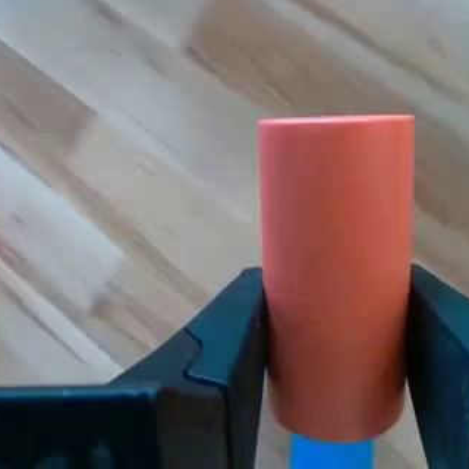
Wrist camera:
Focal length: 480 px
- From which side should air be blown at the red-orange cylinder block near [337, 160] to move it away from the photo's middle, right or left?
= left
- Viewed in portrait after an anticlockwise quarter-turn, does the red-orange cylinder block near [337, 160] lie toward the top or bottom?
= top
